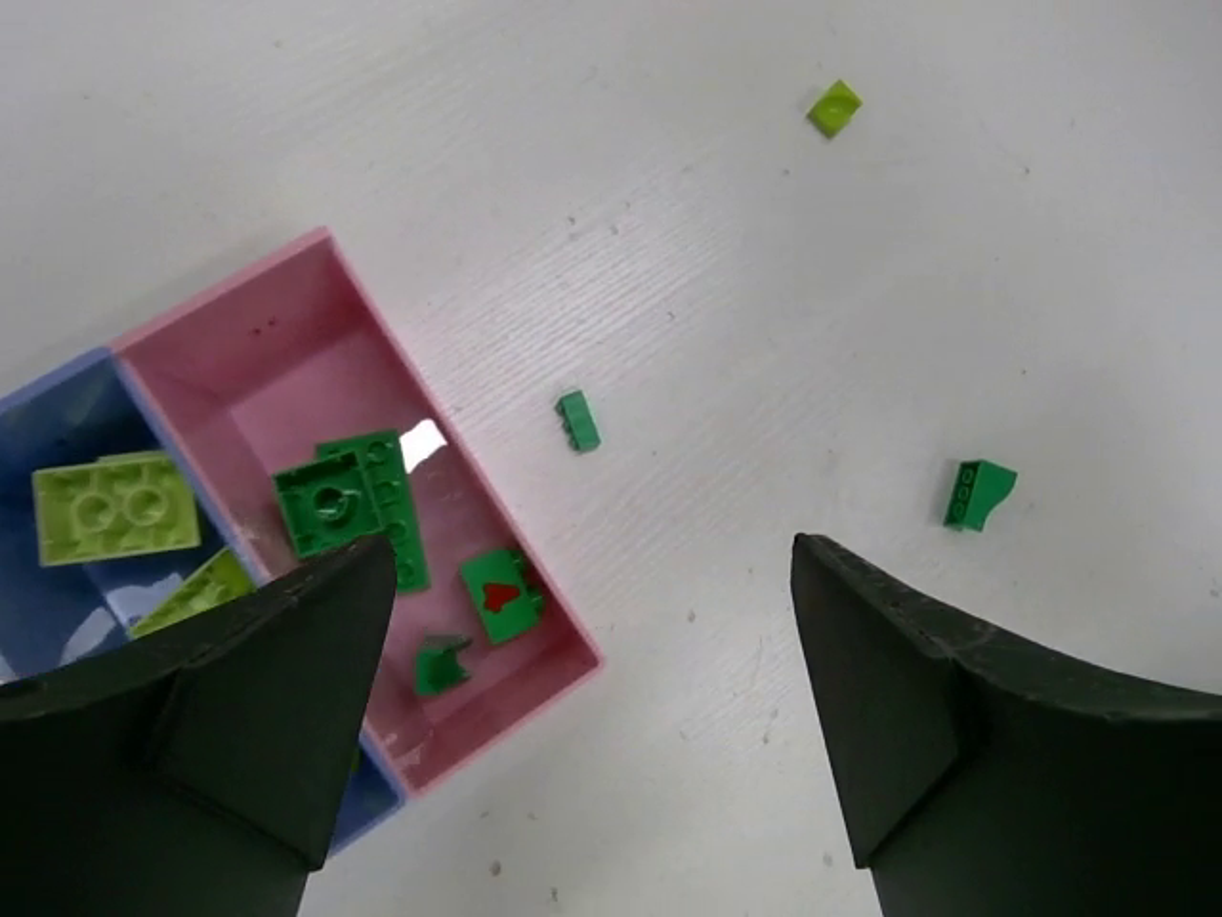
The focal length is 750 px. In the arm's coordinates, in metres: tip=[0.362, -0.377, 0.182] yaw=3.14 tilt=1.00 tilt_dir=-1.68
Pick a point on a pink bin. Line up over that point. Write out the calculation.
Pink bin: pixel (281, 362)
Spot straight below the gripper: (539, 548)
Gap right in the picture ≈ -0.101 m
Gap up in the picture ≈ 0.074 m
Picture right, in the arm's axes = (cos(yaw), sin(yaw)) = (cos(3.14), sin(3.14)) = (-1.000, 0.002)
Picture up, in the arm's axes = (-sin(yaw), cos(yaw)) = (-0.002, -1.000)
Move = gap right × picture right + gap up × picture up = -0.101 × (-1.000, 0.002) + 0.074 × (-0.002, -1.000) = (0.101, -0.074) m
New position = tip + move = (0.362, -0.377) + (0.101, -0.074) = (0.463, -0.451) m
Length of the move = √(0.101² + (-0.074)²) = 0.125 m
Lined up before the move (within 0.02 m)? 0.125 ≥ 0.02, so no
